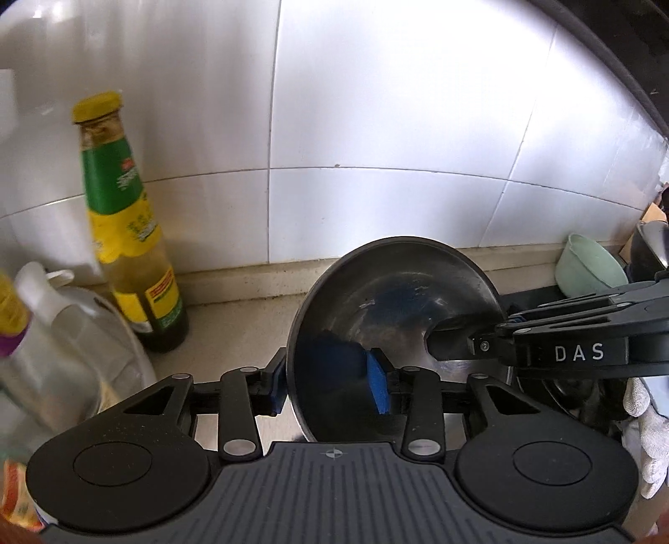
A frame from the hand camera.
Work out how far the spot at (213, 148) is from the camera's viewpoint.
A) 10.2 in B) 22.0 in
A
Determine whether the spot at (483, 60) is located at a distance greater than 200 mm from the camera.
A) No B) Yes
B
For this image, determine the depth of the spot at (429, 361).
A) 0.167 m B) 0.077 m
A
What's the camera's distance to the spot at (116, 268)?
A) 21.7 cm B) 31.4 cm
A
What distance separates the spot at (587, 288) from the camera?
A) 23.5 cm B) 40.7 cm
B
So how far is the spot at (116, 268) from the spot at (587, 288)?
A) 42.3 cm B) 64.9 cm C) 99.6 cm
B
